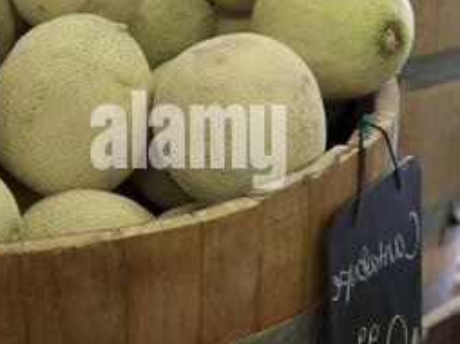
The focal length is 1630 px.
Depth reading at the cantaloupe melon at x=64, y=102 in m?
1.35 m

